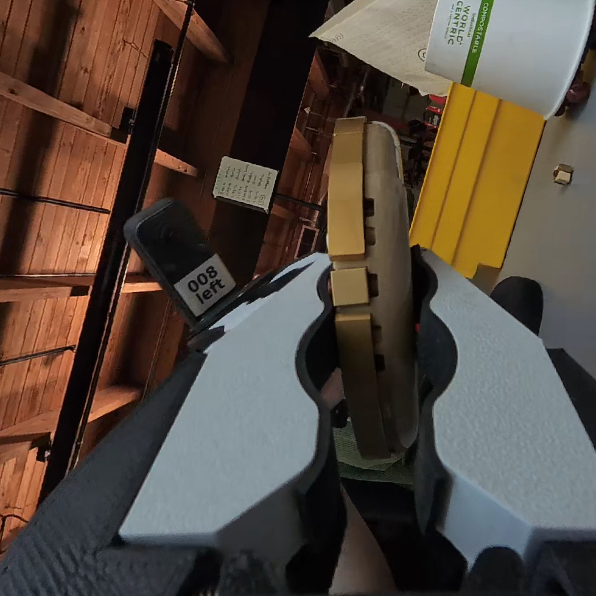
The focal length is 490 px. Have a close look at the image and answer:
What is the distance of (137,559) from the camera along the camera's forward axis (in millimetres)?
66

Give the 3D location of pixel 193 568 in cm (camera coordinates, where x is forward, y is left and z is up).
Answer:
(6.4, 1.2, -3.3)

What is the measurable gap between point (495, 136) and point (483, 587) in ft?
1.598

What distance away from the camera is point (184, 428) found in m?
0.083

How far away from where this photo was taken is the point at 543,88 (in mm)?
341

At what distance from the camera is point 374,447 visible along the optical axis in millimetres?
126

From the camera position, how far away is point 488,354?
88 millimetres

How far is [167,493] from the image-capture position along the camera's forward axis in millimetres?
73

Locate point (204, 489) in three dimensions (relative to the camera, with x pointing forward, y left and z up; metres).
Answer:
(0.072, 0.012, -0.027)

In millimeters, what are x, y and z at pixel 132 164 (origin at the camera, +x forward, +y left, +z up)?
(4191, 1253, 1069)

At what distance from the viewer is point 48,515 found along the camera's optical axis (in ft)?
0.238

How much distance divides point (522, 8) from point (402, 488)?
1.520 ft

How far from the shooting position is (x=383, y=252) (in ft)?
0.351

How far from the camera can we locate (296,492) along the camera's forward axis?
71 mm
